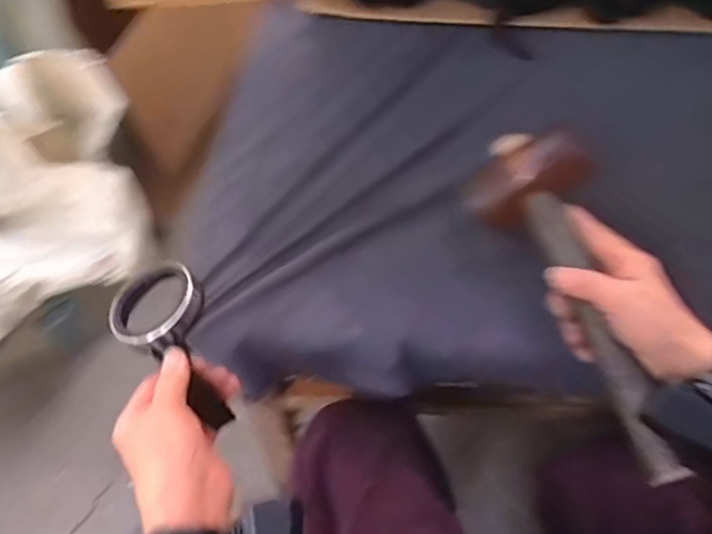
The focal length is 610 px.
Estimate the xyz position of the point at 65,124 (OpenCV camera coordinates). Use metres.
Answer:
(-0.369, -0.182, 0.764)

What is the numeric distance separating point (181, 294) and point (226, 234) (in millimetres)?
151

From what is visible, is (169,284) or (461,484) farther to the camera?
(461,484)

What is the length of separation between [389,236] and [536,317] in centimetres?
14.1

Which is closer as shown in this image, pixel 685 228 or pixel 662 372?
pixel 662 372

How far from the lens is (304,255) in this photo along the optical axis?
22.54 inches

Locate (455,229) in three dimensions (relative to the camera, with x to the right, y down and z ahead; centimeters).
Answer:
(8.4, -3.2, 52.8)

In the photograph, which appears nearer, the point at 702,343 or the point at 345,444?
the point at 702,343

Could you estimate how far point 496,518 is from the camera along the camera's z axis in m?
0.853

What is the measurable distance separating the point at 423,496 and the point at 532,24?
57.5 cm

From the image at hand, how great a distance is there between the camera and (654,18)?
2.468ft

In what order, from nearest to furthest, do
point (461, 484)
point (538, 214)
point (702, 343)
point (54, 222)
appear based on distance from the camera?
point (702, 343) < point (538, 214) < point (54, 222) < point (461, 484)

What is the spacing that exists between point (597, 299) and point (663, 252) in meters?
0.142

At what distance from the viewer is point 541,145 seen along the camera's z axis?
52.6 centimetres

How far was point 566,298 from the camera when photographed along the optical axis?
0.466 metres

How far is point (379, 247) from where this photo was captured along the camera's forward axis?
1.797 ft

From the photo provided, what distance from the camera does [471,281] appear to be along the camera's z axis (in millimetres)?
531

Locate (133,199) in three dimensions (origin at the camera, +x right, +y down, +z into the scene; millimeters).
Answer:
(-244, -74, 662)

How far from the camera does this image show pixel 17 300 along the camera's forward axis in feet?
2.354

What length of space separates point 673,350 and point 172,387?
0.337m

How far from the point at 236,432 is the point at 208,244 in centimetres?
35.6

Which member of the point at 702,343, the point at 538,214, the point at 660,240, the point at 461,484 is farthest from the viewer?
the point at 461,484

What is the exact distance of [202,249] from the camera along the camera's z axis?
60.0 cm
